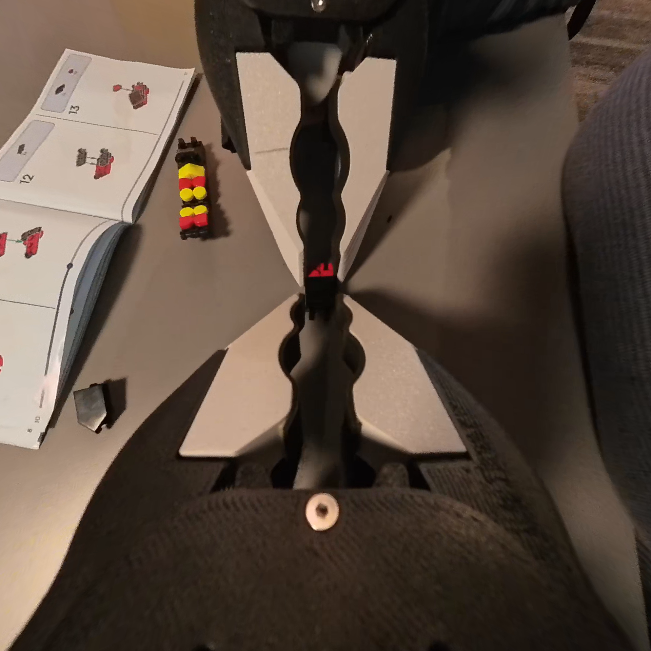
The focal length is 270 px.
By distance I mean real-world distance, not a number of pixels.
distance from the spot at pixel column 73, row 144 to the spot at pixel column 265, row 331?
21.2 cm.
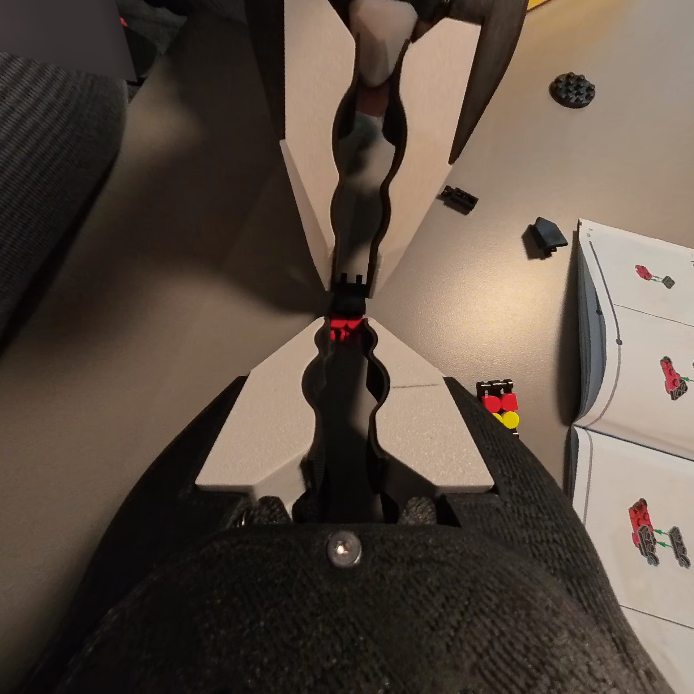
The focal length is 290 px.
distance from the spot at pixel column 487, row 76 to the spot at pixel column 433, row 413?
12.2 cm.
